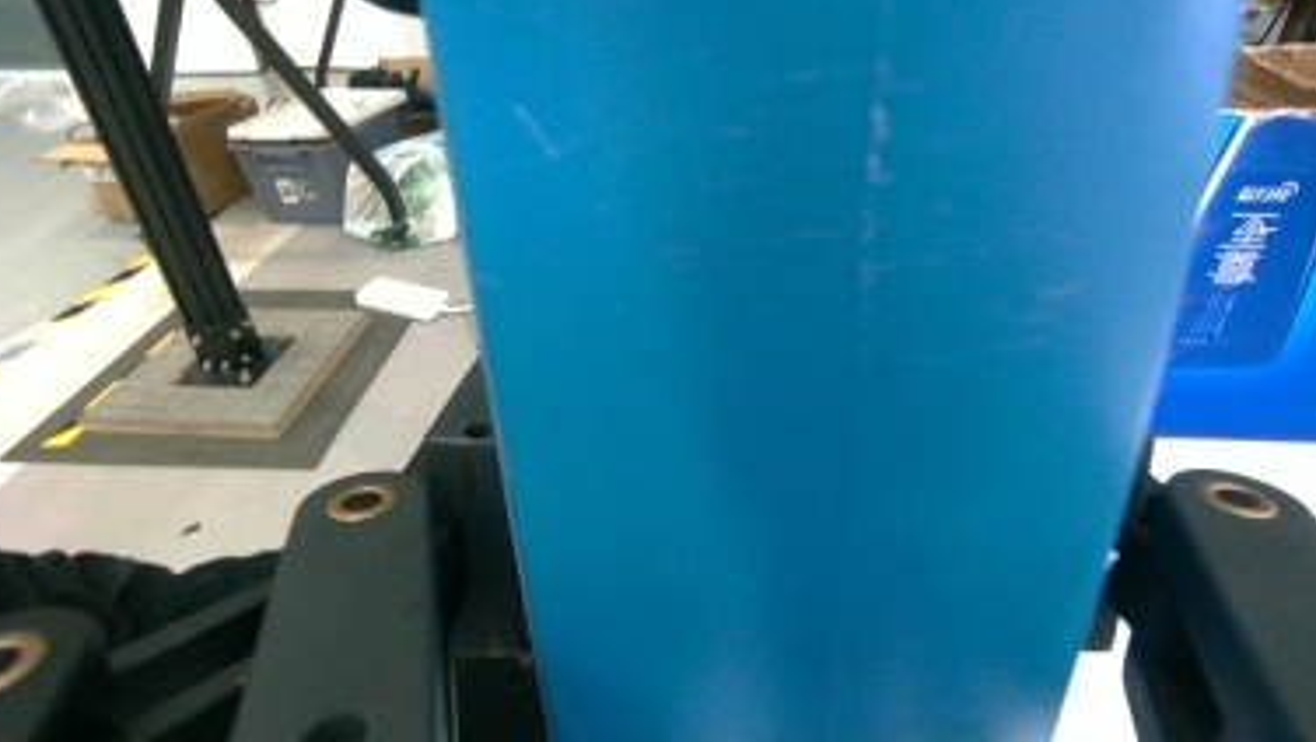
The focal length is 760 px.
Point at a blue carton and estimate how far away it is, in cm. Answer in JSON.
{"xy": [1296, 365], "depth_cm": 34.3}
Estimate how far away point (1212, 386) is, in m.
0.35
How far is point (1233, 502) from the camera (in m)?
0.07
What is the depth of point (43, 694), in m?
0.05
